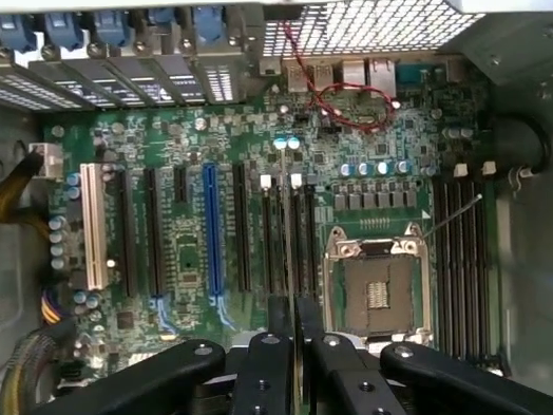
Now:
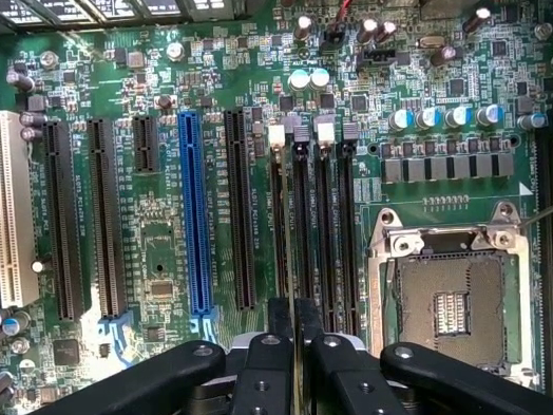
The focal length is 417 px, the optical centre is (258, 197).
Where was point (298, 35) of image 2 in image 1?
[279, 114]
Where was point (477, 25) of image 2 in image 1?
[394, 110]
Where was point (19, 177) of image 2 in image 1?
[99, 205]
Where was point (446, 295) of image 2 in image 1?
[375, 283]
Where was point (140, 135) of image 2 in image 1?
[179, 179]
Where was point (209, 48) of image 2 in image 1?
[222, 121]
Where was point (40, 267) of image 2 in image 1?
[112, 263]
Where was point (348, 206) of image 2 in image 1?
[311, 225]
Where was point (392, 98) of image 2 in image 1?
[340, 155]
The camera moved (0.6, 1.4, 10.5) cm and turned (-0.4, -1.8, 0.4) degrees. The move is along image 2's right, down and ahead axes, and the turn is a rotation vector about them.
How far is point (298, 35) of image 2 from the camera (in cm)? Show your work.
In image 1: (279, 114)
Lens distortion: small
With the camera's turn undone = (279, 114) rotated by (0.4, 1.8, -0.4) degrees = (292, 111)
Parallax in y = 111 - 35 = 76 px
Pixels from centre = 111 - 197 = -86 px
Depth = (focal length * move down - pixels from centre * move ahead) / parallax = (417 * 1.4 - (-86) * 10.5) / 76 = (583.8 - (-903)) / 76 = 1486.8 / 76 = 19.6 cm
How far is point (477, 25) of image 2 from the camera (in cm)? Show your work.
In image 1: (394, 110)
Lens distortion: small
With the camera's turn undone = (394, 110) rotated by (0.4, 1.8, -0.4) degrees = (408, 105)
Parallax in y = 105 - 25 = 80 px
Pixels from centre = 105 - 197 = -92 px
Depth = (focal length * move down - pixels from centre * move ahead) / parallax = (417 * 1.4 - (-92) * 10.5) / 80 = (583.8 - (-966)) / 80 = 1549.8 / 80 = 19.4 cm
